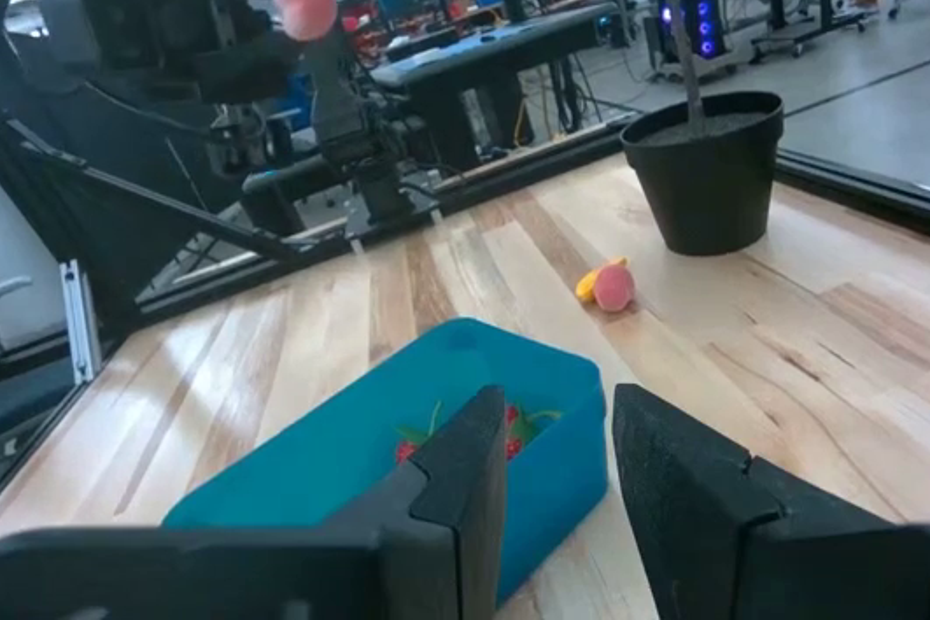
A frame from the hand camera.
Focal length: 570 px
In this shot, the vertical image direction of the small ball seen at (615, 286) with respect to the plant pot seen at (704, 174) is down.
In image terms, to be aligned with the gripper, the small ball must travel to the left.
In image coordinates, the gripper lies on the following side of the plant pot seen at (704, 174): left.
